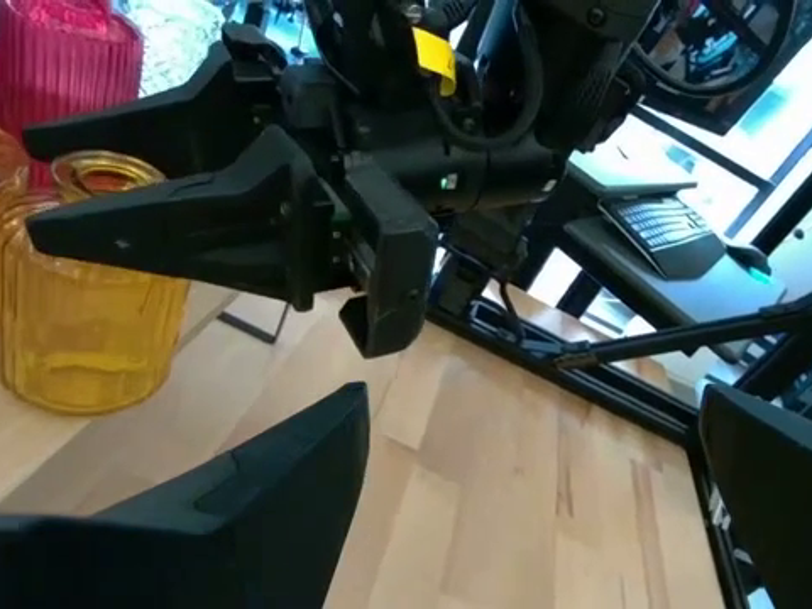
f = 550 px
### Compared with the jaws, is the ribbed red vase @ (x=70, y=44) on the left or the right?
left

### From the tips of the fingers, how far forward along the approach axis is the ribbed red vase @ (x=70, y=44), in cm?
15.0 centimetres

